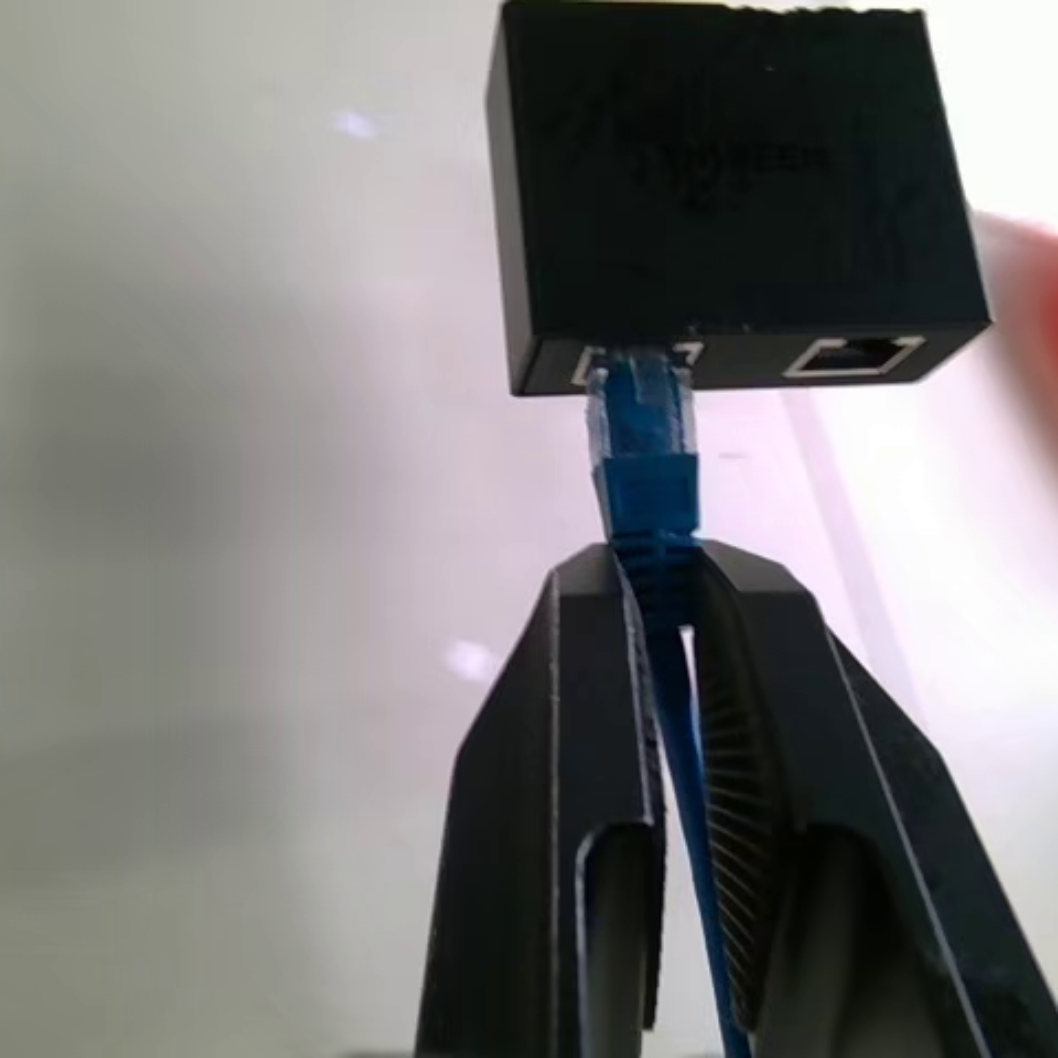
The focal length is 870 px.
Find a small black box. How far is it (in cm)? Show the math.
Location: (728, 181)
Endpoints: (497, 198), (960, 183)
Span in the image = √((960 − 497)² + (198 − 183)²) = 463 px
Physical span ≈ 5.2 cm
Depth = focal length × physical span / span in the image = 870 × 5.2 / 463 = 9.8 cm
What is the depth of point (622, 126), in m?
0.096
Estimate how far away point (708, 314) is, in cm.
9.4
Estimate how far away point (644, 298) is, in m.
0.094
